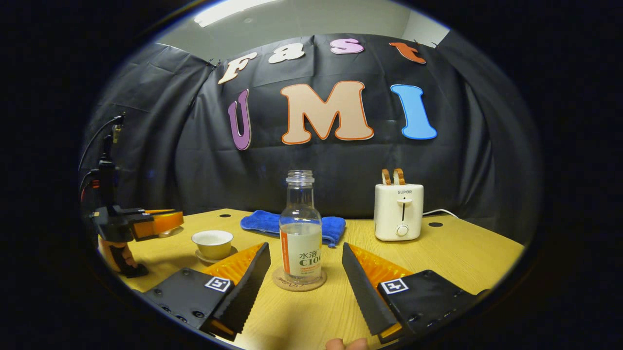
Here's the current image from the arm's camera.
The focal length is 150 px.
please estimate depth for the point at (294, 91)
[inches]
Approximately 18.3 inches
please estimate depth for the point at (404, 103)
[inches]
Approximately 14.9 inches
please estimate depth for the point at (345, 238)
[inches]
Approximately 16.5 inches
